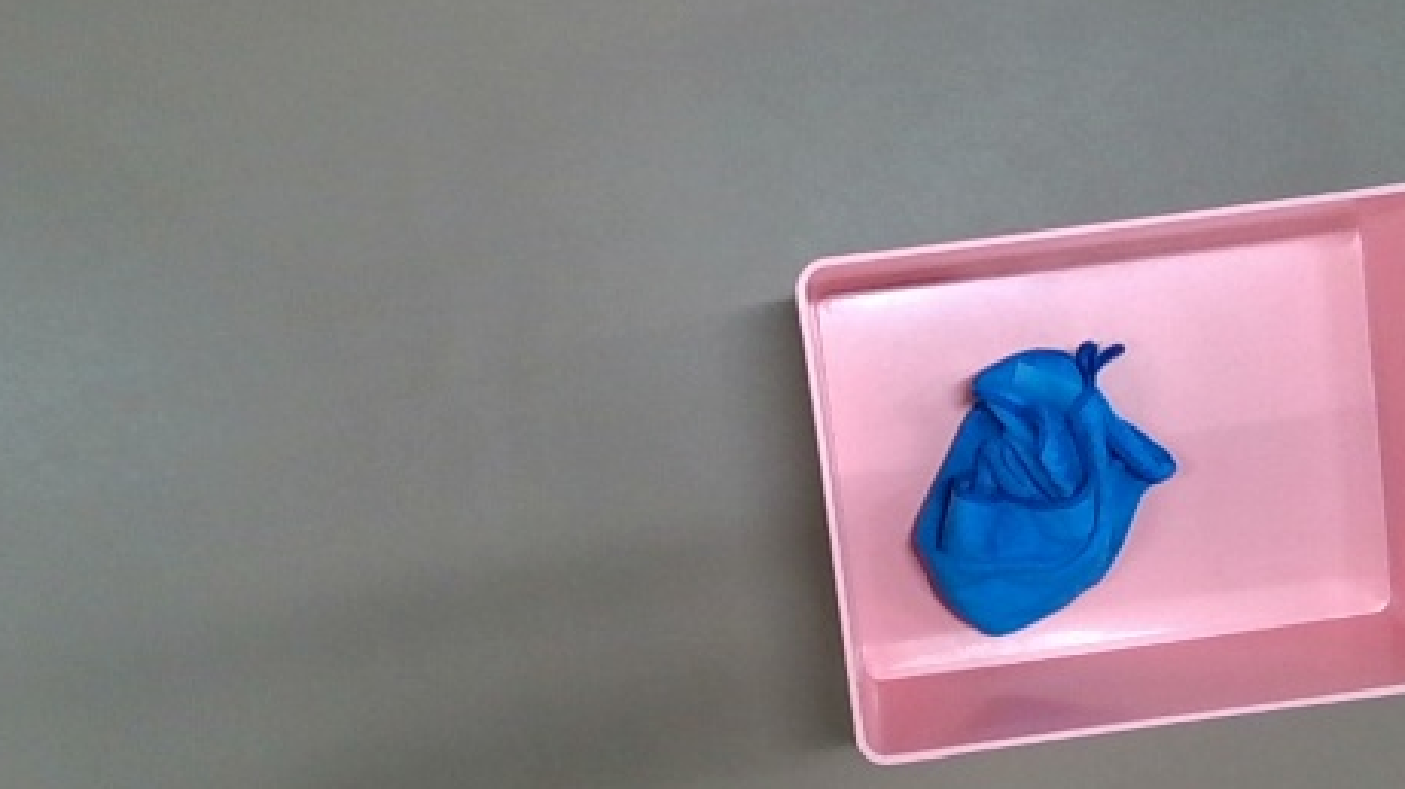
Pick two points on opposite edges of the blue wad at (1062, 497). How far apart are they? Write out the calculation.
Real size: about 10.6 cm
Endpoints: (959, 428), (1126, 540)
Apparent size = sqrt((1126 - 959)^2 + (540 - 428)^2) = 201 px
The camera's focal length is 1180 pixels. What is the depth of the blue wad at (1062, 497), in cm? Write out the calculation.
Distance from the camera = focal length * real size / apparent size = 1180 * 10.6 / 201 = 62.2 cm
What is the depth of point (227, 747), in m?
0.66
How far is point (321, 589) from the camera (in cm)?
65.0
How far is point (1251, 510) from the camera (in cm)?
64.8
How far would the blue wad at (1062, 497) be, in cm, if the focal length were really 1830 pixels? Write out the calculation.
Distance from the camera = focal length * real size / apparent size = 1830 * 10.6 / 201 = 96.5 cm
